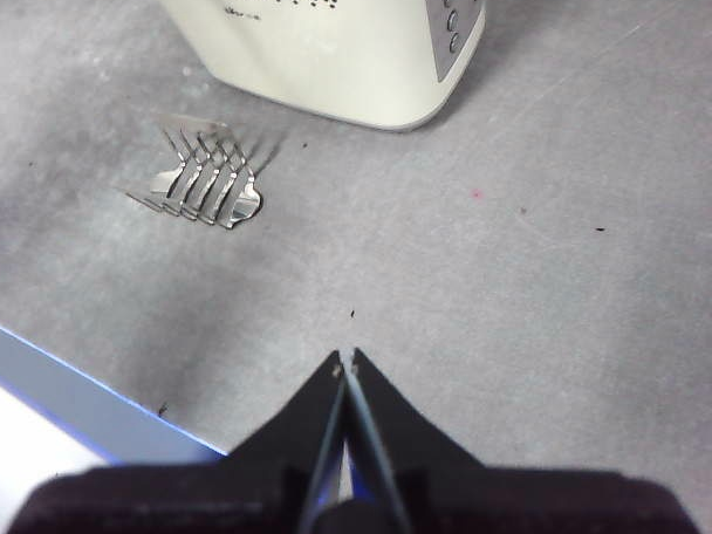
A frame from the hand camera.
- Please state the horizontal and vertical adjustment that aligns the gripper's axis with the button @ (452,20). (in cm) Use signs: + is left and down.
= (-7.4, -9.5)
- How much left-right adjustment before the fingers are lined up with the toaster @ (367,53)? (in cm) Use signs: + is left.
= -1.4
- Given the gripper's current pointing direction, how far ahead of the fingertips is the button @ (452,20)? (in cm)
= 30.4
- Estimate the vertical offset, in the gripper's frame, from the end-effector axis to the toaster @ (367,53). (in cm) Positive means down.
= -7.4
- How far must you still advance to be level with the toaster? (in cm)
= 28.0
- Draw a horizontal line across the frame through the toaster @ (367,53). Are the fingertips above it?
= no
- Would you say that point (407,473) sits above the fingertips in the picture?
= no
